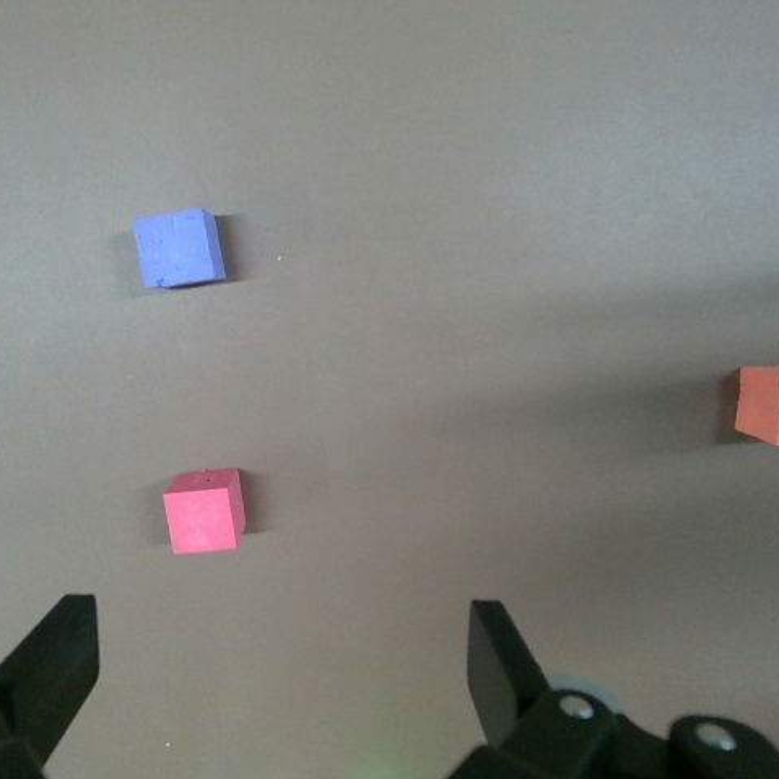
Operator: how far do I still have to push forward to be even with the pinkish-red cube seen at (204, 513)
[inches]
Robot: For the fingertips to be even with the pinkish-red cube seen at (204, 513), the arm must advance 15.9 inches.
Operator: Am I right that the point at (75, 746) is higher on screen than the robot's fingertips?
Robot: No.
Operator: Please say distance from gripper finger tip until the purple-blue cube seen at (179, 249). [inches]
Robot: The straight-line distance between the gripper tips and the purple-blue cube seen at (179, 249) is 16.7 inches.
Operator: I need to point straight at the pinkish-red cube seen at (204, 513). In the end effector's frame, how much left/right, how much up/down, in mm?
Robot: The sideways and vertical offset from the gripper's axis to the pinkish-red cube seen at (204, 513) is 99 millimetres left and 78 millimetres down.
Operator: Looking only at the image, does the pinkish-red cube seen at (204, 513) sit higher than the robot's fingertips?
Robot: Yes.
